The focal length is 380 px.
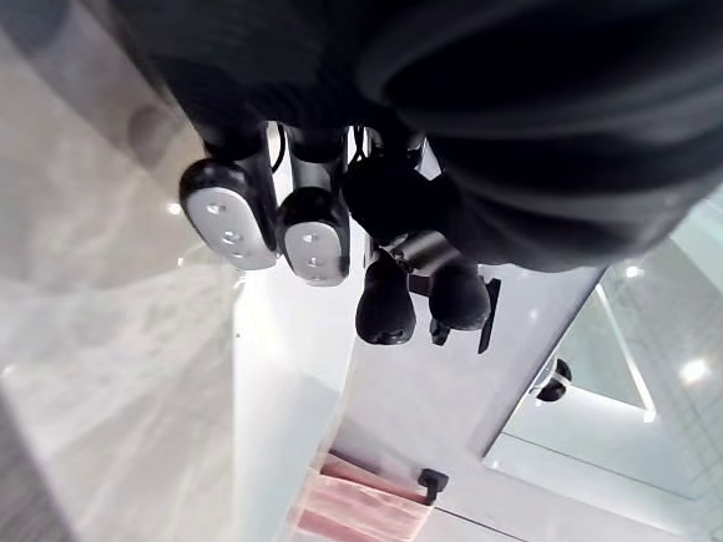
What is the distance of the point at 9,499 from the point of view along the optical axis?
0.360 ft

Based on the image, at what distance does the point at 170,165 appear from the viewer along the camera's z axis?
0.113 m

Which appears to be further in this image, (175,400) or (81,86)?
(175,400)

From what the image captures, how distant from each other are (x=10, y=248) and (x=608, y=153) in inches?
4.16

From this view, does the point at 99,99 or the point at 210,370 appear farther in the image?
the point at 210,370

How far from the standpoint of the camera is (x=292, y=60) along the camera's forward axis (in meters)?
0.062

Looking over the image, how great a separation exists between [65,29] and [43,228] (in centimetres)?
3.9

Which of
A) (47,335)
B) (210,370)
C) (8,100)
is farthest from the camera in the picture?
(210,370)

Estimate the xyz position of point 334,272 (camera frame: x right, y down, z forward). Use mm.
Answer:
(-8, 1, 118)

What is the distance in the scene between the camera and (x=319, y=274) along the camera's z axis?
0.119 metres

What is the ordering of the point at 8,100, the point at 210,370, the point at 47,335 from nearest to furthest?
the point at 8,100 < the point at 47,335 < the point at 210,370

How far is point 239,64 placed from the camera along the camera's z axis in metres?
0.064

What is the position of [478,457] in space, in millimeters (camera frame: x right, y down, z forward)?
(267, 428, 830)

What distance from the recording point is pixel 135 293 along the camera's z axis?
0.116 m

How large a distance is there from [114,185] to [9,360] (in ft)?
0.152

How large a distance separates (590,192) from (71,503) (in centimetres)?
16.1

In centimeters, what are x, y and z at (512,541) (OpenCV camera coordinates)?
(36.2, 64.6, 85.3)

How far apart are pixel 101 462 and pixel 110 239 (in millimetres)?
77

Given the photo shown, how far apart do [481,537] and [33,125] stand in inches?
42.94

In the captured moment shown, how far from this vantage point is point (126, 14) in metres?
0.057

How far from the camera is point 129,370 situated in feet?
0.403

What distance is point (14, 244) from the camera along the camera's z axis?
0.078 meters

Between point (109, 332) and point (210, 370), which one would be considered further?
point (210, 370)
